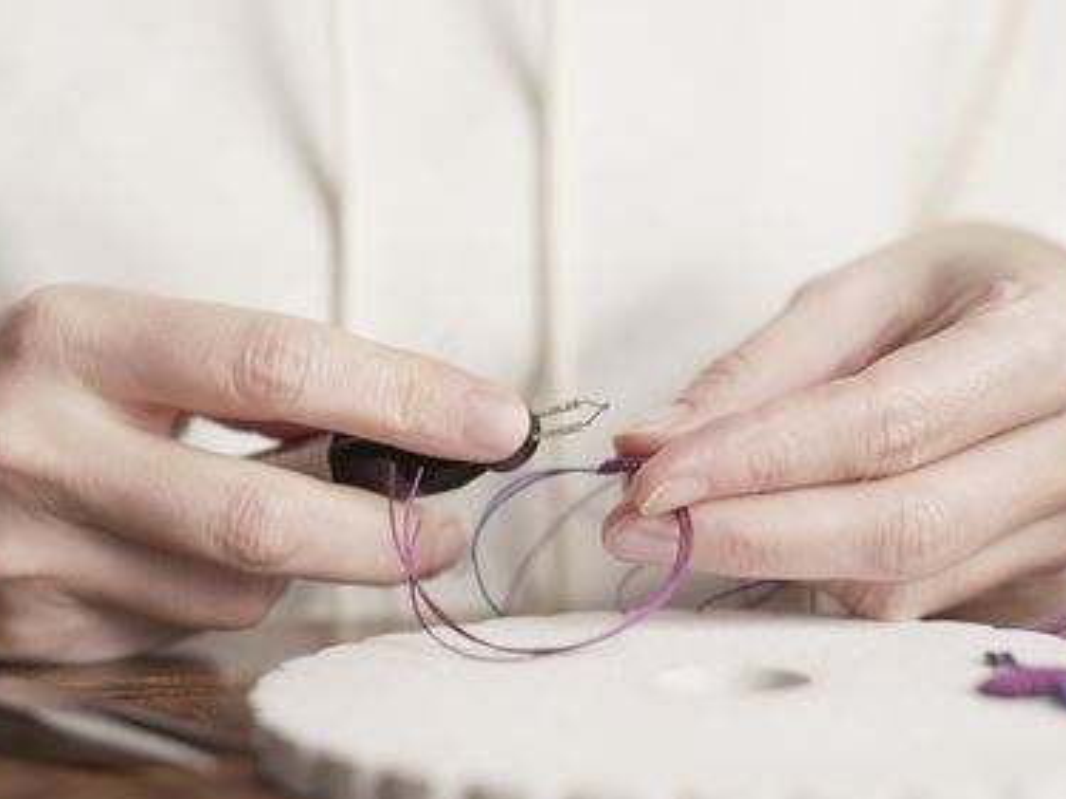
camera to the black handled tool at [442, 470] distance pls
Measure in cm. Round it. roughly 44 cm
